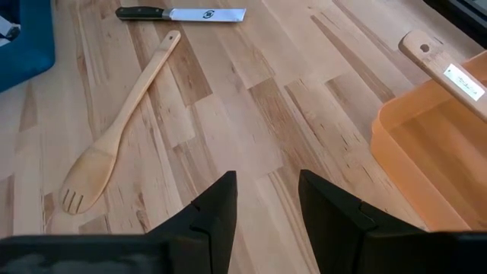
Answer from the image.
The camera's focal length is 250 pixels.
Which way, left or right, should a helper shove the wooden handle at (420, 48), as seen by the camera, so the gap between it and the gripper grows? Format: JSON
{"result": "right"}
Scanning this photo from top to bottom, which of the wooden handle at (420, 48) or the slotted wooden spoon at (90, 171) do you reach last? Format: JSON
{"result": "the slotted wooden spoon"}
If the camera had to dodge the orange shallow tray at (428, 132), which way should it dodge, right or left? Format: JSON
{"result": "left"}
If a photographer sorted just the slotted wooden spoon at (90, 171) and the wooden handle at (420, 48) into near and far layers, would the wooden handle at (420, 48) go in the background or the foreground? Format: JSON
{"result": "the foreground"}
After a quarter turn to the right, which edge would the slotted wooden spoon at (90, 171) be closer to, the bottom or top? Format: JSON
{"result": "top"}
